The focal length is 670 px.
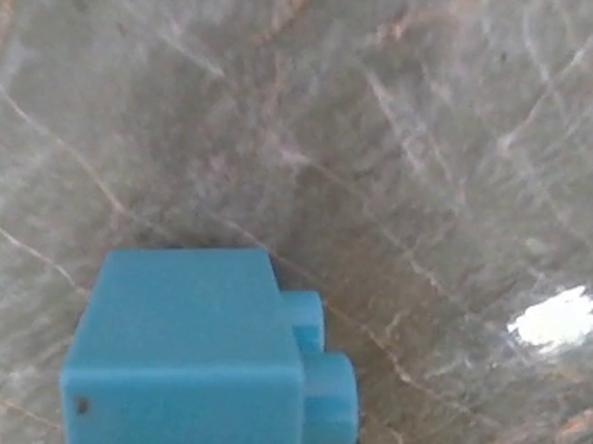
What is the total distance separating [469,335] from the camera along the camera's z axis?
86mm

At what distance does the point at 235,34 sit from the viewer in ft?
0.254

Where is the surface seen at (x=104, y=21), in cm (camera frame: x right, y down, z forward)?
(-2.2, -2.3, 7.7)

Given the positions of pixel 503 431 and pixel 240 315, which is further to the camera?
pixel 503 431

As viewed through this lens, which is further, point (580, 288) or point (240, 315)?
point (580, 288)

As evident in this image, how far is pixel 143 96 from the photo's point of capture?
0.259 feet

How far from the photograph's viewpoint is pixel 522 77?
3.09 inches

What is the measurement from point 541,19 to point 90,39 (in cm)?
5.0

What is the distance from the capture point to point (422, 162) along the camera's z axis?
0.081m

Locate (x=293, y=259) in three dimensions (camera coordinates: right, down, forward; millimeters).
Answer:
(-1, 5, 84)

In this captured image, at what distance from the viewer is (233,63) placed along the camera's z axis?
7.8cm

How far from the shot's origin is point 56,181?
0.082 metres

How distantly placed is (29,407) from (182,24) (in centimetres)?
5.6

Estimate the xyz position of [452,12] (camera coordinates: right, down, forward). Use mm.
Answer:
(17, -23, 77)

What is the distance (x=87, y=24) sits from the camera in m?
0.077

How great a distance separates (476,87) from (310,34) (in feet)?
0.064

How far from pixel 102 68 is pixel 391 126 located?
0.035m

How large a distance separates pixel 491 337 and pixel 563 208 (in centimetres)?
1.8

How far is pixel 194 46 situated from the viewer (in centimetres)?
7.8
